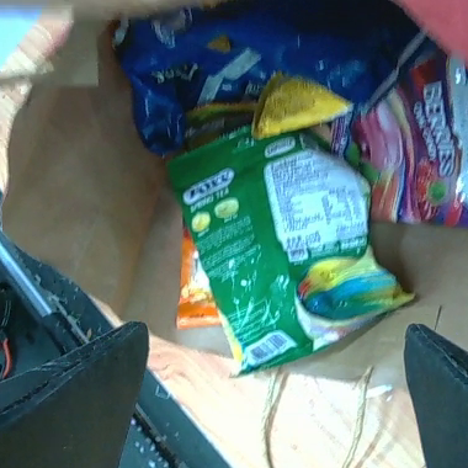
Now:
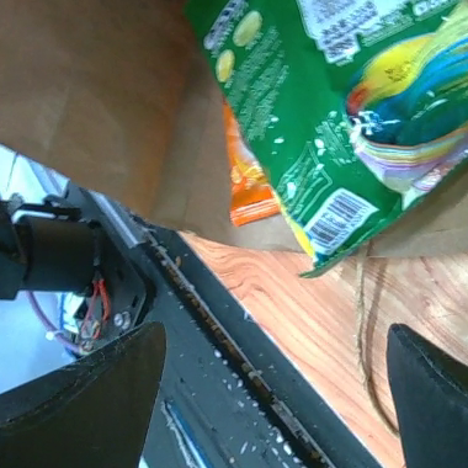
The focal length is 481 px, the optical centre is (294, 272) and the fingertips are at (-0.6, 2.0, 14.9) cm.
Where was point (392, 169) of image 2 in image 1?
[315, 328]
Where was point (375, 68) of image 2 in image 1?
[314, 269]
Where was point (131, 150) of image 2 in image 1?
[121, 268]
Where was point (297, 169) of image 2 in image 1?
[250, 311]
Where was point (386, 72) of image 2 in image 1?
[320, 274]
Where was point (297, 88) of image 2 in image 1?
[262, 264]
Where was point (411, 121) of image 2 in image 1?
[335, 309]
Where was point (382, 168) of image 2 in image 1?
[310, 327]
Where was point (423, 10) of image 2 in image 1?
[345, 247]
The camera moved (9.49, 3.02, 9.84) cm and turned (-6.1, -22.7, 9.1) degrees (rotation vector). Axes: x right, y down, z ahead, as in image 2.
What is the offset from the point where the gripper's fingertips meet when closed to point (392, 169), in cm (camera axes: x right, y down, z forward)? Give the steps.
Same point in image 1: (315, 328)
Lens distortion: small
With the camera's turn undone = (315, 328) rotated by (6.1, 22.7, -9.1) degrees = (524, 258)
Disparity in x = 524 - 392 = 132 px
Pixels from centre = 524 - 294 = 230 px
Depth = (focal length × move right - pixels from centre × move ahead) / disparity = (481 × 9.49 - 230 × 9.84) / 132 = (4564.69 - 2263.2) / 132 = 2301.49 / 132 = 17.4 cm
Right of the camera = (x - centre x) × depth / focal length = (392 - 294) × 17.4 / 481 = 3.5 cm
Down from the camera = (y - centre y) × depth / focal length = (169 - 272) × 17.4 / 481 = -3.7 cm
From the fingertips = (right, down, depth) - fingertips = (3.5, -3.7, 17.4) - (-0.6, 2.0, 14.9) = (4.1, -5.7, 2.5) cm
Between the fingers? no
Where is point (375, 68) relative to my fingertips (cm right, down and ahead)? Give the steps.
Same point in image 1: (314, 269)
Lens distortion: small
With the camera's turn undone = (314, 269) rotated by (6.1, 22.7, -9.1) degrees = (514, 194)
Disparity in x = 514 - 375 = 139 px
Pixels from centre = 514 - 294 = 220 px
Depth = (focal length × move right - pixels from centre × move ahead) / disparity = (481 × 9.49 - 220 × 9.84) / 139 = (4564.69 - 2164.8) / 139 = 2399.89 / 139 = 17.3 cm
Right of the camera = (x - centre x) × depth / focal length = (375 - 294) × 17.3 / 481 = 2.9 cm
Down from the camera = (y - centre y) × depth / focal length = (68 - 272) × 17.3 / 481 = -7.3 cm
From the fingertips = (right, down, depth) - fingertips = (2.9, -7.3, 17.3) - (-0.6, 2.0, 14.9) = (3.5, -9.3, 2.4) cm
Between the fingers? no
